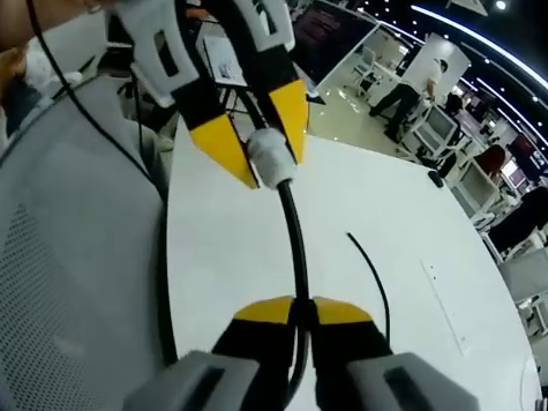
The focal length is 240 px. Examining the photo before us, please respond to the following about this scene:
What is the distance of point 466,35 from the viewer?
9.432 feet

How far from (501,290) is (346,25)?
1079 millimetres

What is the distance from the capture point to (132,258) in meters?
0.271

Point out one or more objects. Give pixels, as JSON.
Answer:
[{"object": "thin black cable", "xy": [292, 234]}]

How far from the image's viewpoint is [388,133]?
3.204 meters

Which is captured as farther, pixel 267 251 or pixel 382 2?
pixel 382 2

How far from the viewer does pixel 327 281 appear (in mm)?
403

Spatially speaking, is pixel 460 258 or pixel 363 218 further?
pixel 460 258

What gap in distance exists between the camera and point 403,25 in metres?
4.032

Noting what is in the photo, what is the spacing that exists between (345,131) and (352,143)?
25.9 cm

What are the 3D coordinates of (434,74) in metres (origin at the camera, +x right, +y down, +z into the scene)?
(2.111, -1.763, 2.396)

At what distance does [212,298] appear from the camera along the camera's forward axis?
1.033 ft

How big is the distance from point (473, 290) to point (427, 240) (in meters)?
0.247

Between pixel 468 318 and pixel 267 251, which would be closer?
pixel 267 251

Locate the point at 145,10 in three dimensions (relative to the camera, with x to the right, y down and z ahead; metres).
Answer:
(-0.066, -0.089, 0.076)

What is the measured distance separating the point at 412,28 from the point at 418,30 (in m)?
0.153

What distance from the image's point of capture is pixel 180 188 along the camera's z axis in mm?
413

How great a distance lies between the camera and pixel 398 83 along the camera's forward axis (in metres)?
2.997
